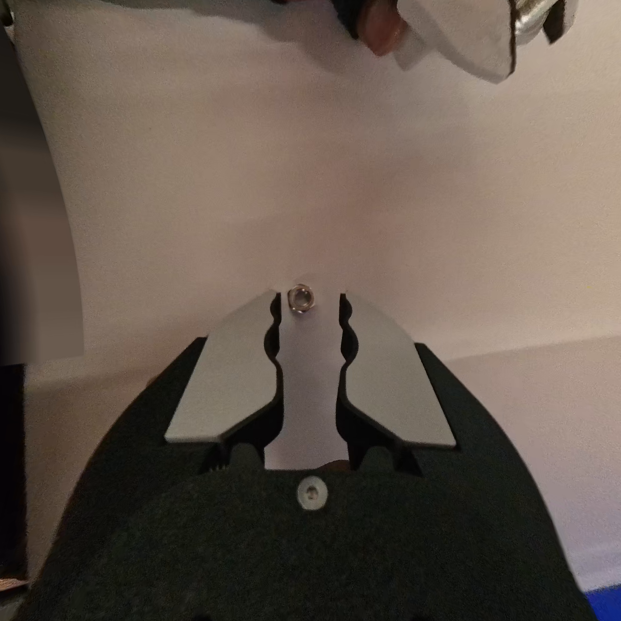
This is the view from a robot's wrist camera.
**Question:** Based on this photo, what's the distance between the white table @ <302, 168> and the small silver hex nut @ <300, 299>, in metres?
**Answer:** Estimated: 0.090 m.

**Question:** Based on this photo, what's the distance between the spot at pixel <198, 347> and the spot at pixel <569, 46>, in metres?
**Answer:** Estimated: 0.341 m.

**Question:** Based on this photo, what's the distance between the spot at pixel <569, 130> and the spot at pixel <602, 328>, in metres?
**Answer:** Estimated: 0.146 m.

